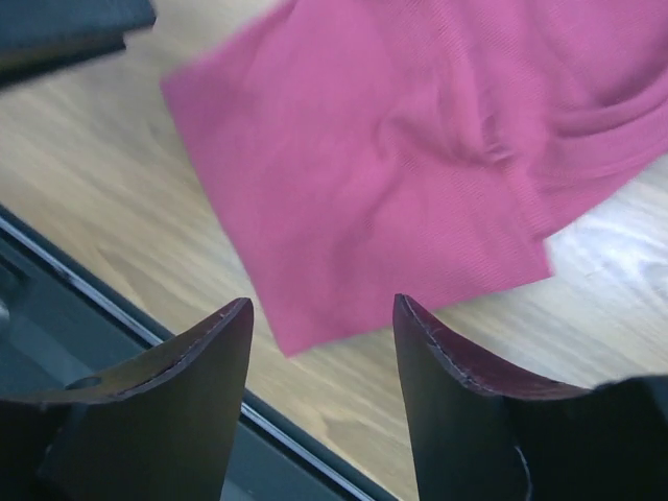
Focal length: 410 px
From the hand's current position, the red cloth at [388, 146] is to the right.
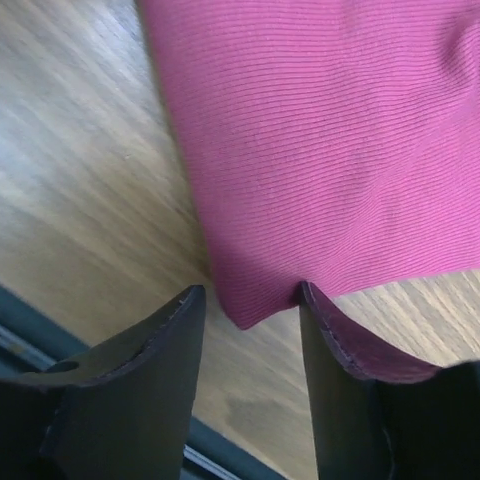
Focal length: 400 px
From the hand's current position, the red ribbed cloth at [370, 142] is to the right.
